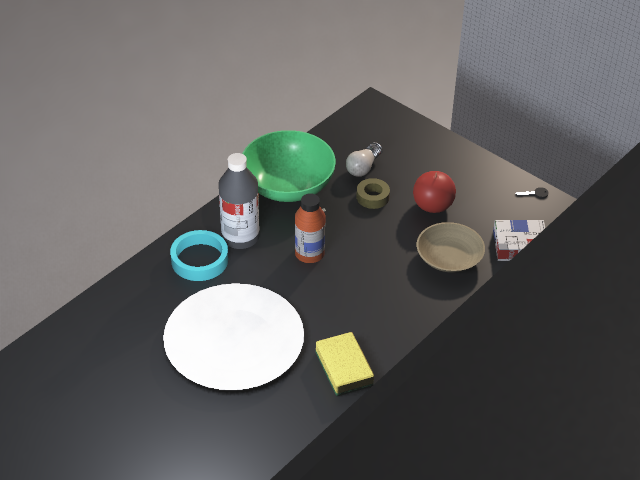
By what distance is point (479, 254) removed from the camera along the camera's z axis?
81.87 inches

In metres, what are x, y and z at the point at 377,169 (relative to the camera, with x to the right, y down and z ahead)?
(0.103, -0.126, 2.252)

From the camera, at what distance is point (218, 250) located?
2.103 metres

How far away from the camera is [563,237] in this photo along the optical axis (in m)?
1.384

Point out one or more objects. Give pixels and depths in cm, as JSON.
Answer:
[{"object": "bowl", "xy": [290, 164], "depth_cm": 224.9}, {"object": "sponge", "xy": [344, 364], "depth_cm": 189.8}]

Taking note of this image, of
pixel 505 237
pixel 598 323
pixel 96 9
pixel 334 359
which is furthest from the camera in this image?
pixel 96 9

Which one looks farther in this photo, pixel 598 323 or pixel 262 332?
pixel 262 332

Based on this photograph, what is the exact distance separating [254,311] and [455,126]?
3.153ft

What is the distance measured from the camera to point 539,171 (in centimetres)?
268.7

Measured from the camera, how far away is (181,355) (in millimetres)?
1926

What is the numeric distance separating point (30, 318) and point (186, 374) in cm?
138.2

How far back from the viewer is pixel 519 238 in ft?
6.863

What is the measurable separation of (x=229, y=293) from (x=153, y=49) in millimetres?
2113

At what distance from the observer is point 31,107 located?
12.358ft

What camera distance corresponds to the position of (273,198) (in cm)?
214.6

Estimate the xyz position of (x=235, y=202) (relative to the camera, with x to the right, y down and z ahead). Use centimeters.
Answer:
(-13.6, -6.0, 203.1)

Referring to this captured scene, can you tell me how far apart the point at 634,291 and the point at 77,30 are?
8.935 feet

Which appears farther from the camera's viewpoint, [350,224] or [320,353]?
[350,224]
